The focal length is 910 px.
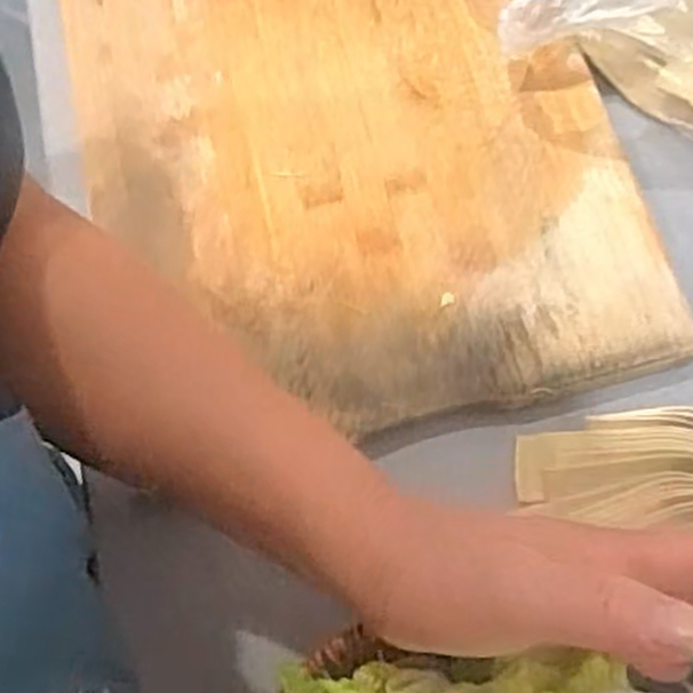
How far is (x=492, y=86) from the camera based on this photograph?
1.601 feet

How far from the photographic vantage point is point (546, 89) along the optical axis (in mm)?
486

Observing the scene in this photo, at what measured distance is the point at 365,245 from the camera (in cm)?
46.4

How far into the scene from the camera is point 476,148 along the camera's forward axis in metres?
0.479

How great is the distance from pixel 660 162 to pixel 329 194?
0.187 meters

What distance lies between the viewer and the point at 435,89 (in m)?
0.494

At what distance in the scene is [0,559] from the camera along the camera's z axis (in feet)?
0.821

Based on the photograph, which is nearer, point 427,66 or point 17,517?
point 17,517

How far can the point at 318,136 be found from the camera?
0.491m

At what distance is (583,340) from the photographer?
43.8cm

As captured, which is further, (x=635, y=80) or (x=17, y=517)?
(x=635, y=80)

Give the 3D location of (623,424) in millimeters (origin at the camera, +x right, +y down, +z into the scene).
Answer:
(130, 36, 424)

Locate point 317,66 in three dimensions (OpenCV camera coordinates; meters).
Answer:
(-0.016, -0.161, 0.511)

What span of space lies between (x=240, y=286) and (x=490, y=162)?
148 mm

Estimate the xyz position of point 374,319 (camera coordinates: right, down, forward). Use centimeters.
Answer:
(1.4, -1.4, 44.7)

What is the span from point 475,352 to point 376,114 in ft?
0.490

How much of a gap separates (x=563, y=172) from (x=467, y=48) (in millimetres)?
92

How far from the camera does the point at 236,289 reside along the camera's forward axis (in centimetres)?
45.4

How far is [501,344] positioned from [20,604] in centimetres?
25.4

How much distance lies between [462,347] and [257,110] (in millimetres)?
181
